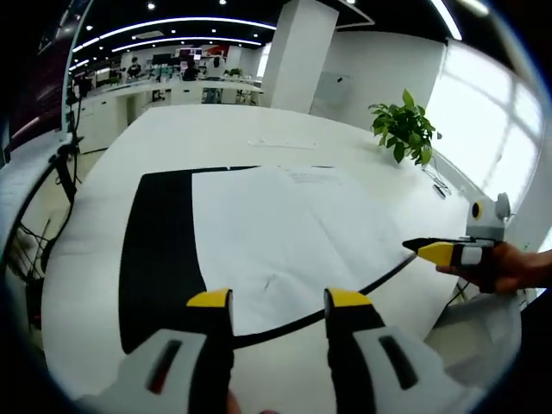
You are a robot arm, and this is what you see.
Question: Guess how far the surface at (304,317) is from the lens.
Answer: 6.8in

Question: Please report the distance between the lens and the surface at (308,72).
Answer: 91.3in

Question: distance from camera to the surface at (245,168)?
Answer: 14.9in

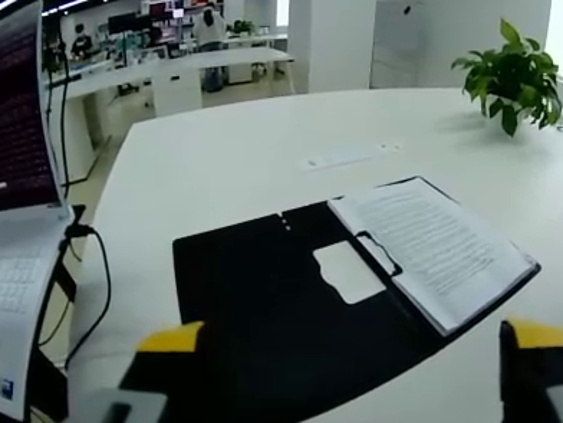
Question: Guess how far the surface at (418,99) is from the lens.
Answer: 43.7in

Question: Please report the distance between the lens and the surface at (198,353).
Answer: 3.5in

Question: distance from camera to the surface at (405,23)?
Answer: 107.3in

